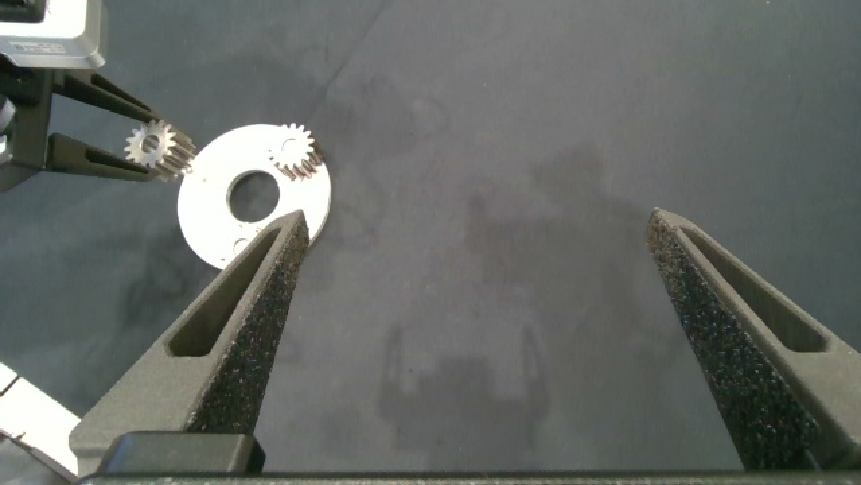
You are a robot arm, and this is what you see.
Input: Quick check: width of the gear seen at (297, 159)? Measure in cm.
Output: 4.5 cm.
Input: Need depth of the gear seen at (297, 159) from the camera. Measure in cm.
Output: 38.4 cm.
